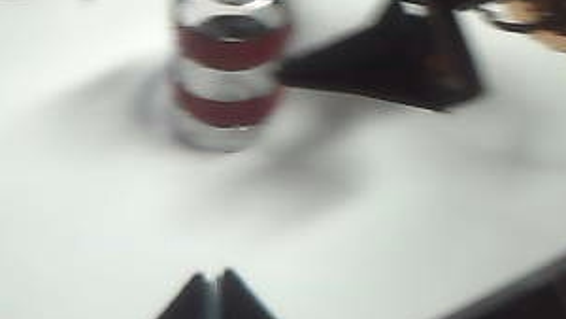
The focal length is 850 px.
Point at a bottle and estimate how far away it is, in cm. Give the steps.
Location: (229, 4)
Edge pixels: (177, 34), (288, 37)
Size in pixels = √((288 - 177)² + (37 - 34)²) = 111 px
Real size ≈ 5.7 cm
Depth = focal length × real size / size in pixels = 850 × 5.7 / 111 = 43.6 cm
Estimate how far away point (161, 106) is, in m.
0.514
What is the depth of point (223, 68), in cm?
43.2
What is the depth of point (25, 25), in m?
0.556
